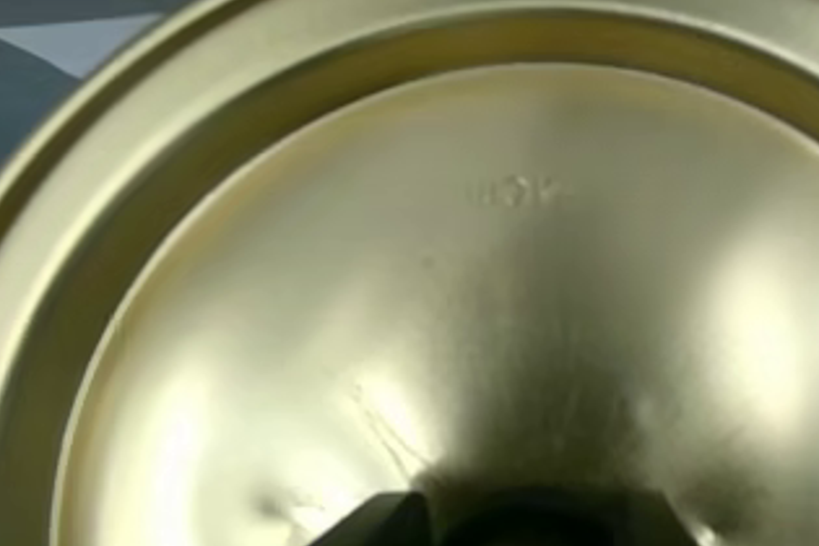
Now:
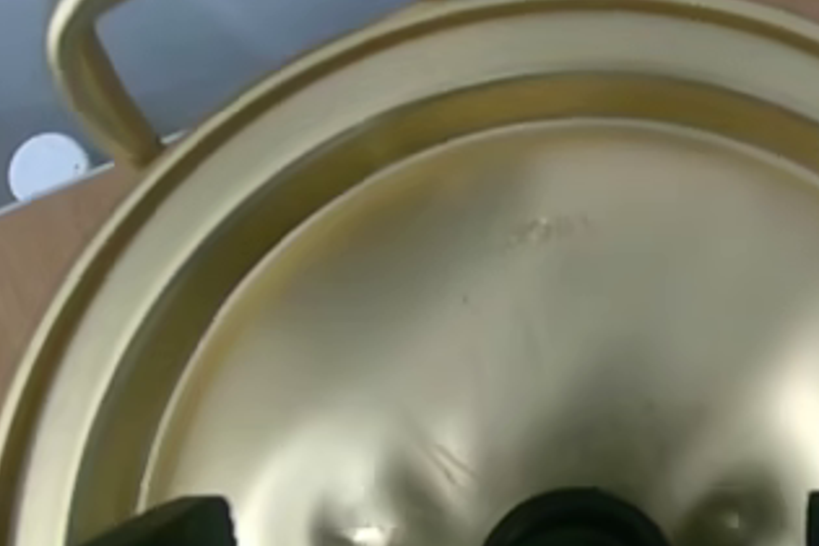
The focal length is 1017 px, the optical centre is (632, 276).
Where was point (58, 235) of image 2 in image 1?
hidden
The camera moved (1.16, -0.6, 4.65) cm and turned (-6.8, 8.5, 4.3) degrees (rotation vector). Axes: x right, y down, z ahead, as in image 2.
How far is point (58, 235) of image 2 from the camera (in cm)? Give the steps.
In image 1: hidden, so can't triangulate
Estimated depth ≈ 21.9 cm
